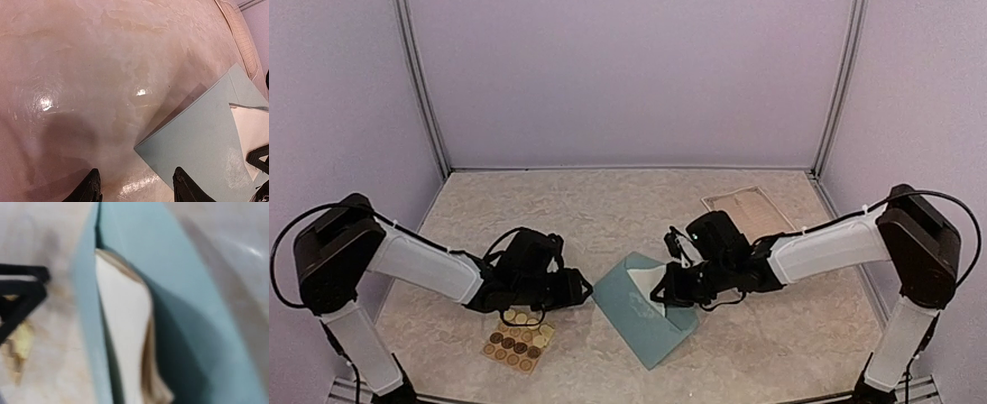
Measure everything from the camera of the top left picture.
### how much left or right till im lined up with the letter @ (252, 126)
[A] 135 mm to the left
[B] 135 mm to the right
B

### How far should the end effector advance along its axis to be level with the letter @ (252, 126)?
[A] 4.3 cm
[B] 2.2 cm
A

